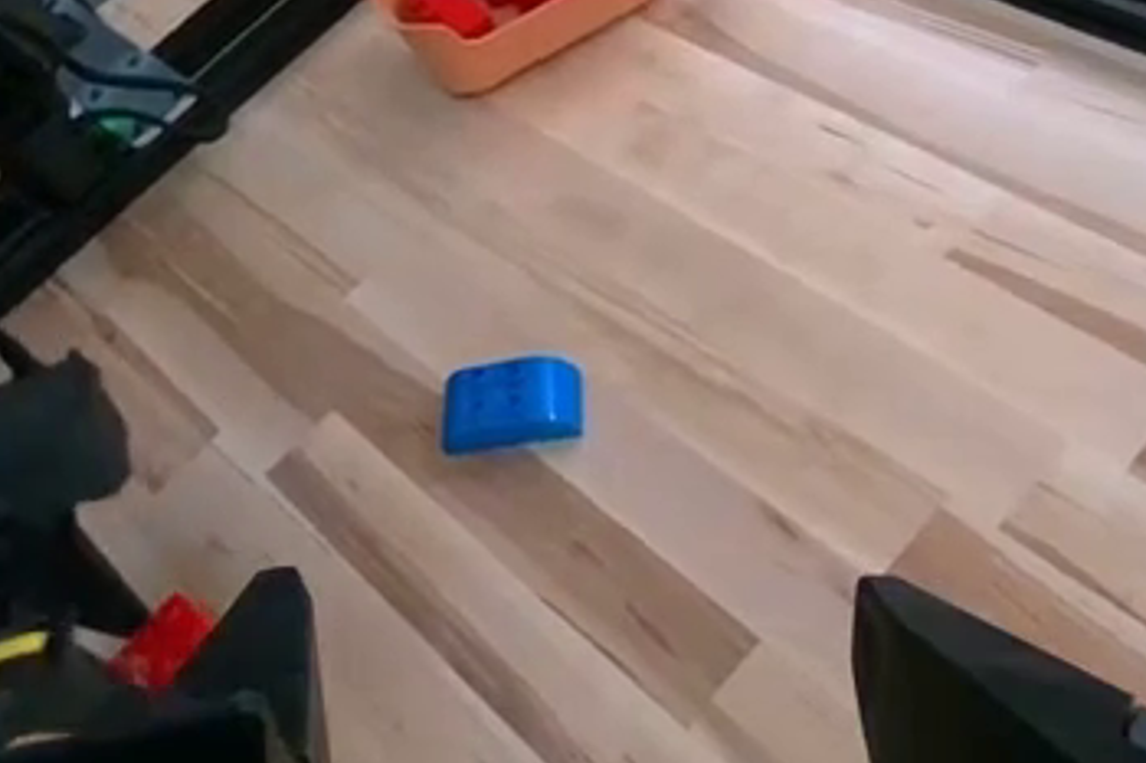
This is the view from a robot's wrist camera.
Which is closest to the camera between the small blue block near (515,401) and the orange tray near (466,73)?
the small blue block
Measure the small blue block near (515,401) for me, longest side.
2.4 inches
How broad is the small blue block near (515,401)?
1.5 inches
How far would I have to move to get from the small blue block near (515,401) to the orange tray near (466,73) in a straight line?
8.3 inches
